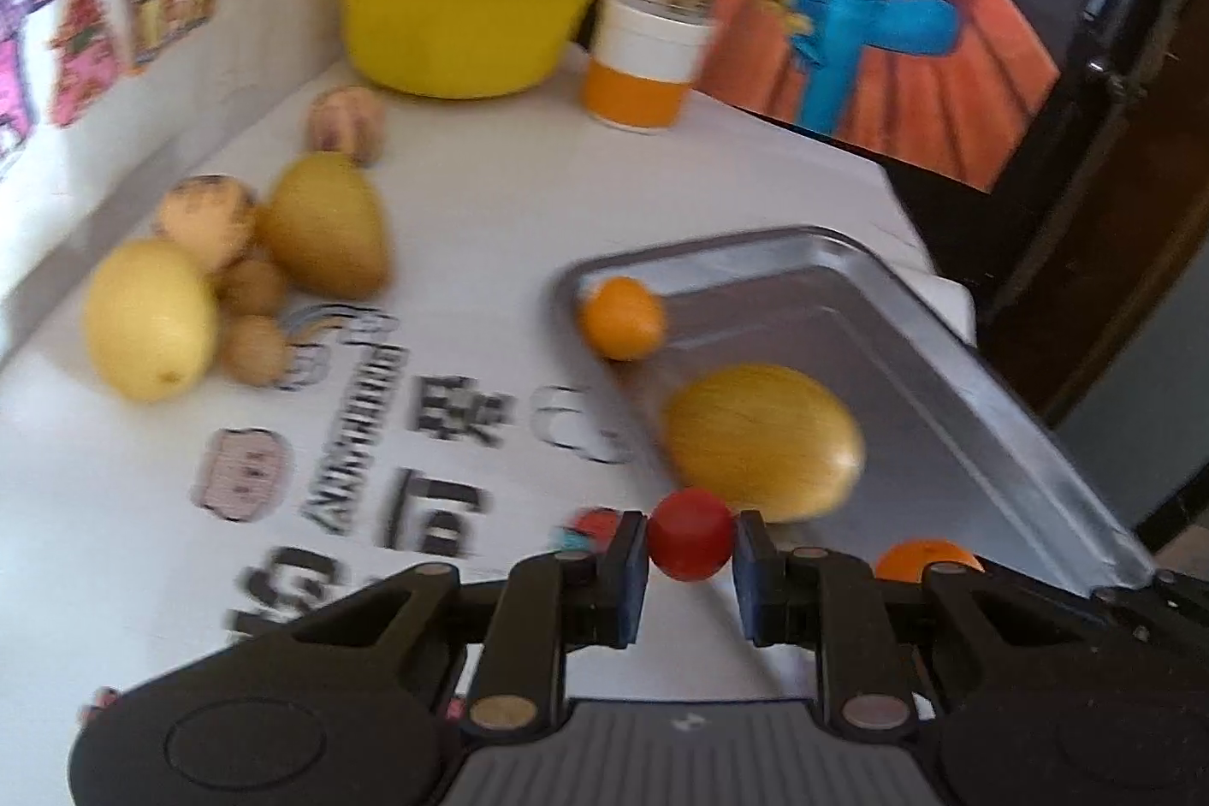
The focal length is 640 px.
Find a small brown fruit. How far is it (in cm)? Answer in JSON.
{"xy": [254, 354], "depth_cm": 18.6}
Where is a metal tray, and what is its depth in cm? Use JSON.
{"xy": [963, 466], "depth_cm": 28.1}
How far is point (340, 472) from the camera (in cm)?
18.9
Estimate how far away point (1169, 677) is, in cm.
5.1
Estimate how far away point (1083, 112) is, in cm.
79.4
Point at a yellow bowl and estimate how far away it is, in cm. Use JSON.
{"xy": [416, 38], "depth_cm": 33.0}
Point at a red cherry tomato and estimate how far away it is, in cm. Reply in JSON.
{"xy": [691, 524], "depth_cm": 12.7}
